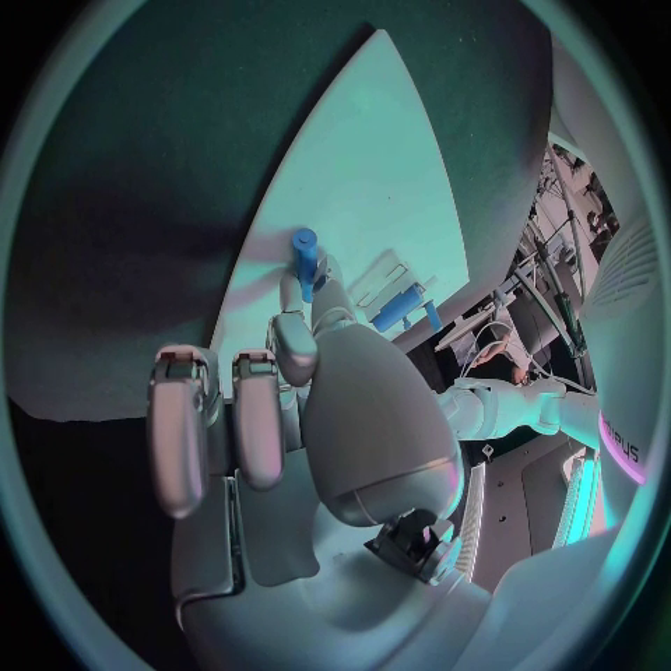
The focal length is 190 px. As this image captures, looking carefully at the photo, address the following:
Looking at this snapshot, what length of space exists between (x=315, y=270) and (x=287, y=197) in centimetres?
3.9

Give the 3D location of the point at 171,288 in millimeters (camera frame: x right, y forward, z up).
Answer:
(-103, 94, 24)

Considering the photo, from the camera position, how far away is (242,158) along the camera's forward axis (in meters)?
0.063

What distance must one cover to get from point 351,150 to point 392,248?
0.085 m

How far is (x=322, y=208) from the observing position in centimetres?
9.7

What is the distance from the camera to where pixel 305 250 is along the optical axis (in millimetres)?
99

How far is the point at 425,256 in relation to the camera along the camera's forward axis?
0.585ft

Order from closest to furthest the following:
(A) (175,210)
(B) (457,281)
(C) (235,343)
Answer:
(A) (175,210) → (C) (235,343) → (B) (457,281)

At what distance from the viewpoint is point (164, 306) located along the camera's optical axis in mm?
101

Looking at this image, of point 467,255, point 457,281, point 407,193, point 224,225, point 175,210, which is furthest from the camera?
point 457,281

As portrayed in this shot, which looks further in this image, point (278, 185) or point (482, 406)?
point (482, 406)

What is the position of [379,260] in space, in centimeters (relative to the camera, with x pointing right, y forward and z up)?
(4.3, 15.5, 5.2)

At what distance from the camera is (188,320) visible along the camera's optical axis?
0.401ft

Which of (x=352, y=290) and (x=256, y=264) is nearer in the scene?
(x=256, y=264)

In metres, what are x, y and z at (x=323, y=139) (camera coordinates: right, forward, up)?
(-0.003, 0.067, 0.070)

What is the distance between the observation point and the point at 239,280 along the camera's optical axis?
11.4 cm

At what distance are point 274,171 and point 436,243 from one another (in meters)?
0.165

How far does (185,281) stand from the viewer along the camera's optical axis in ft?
0.317

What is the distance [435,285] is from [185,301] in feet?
0.968

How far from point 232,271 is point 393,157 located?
112mm

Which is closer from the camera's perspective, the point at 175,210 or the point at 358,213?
the point at 175,210

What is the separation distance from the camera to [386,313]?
0.199 meters

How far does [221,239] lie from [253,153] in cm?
4.3
